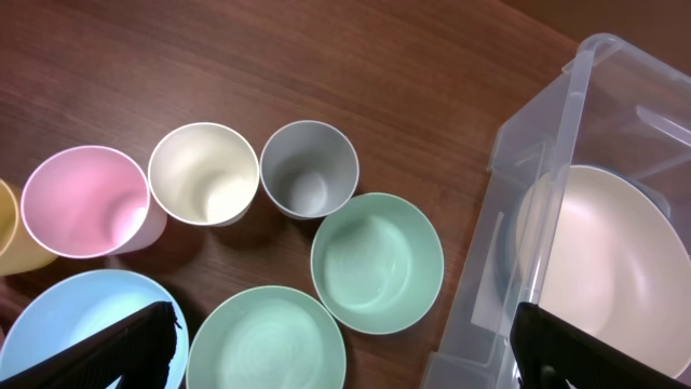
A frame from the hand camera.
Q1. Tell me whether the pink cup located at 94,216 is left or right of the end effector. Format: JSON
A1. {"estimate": "left"}

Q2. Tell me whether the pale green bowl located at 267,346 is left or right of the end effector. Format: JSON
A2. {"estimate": "left"}

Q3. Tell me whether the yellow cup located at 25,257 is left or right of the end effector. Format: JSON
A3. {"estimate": "left"}

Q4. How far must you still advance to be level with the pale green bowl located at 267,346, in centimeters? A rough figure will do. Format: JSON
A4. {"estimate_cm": 15}

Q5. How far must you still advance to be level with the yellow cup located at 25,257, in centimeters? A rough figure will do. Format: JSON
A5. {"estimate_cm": 13}

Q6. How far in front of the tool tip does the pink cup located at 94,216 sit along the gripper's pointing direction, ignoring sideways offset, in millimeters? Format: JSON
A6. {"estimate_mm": 182}

